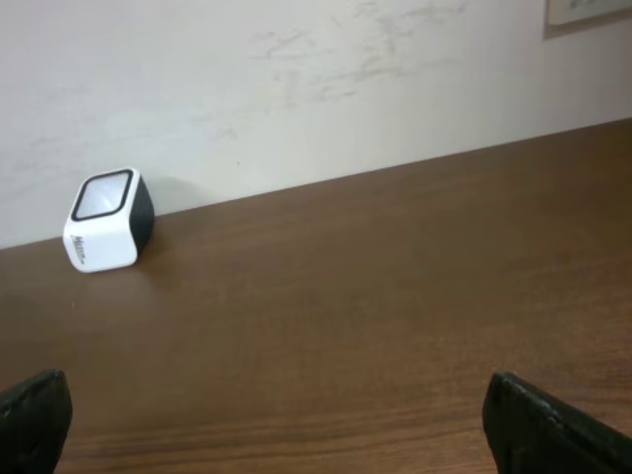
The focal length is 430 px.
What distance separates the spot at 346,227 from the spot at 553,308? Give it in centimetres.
roughly 22.5 centimetres
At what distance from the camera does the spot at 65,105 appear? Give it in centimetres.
Depth: 54.4 centimetres.
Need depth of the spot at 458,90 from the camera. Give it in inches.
22.7 inches or so.
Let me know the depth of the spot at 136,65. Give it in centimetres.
That's 52.8 centimetres.
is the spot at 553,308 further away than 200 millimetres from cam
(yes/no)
yes
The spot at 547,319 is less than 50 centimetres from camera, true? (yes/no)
yes
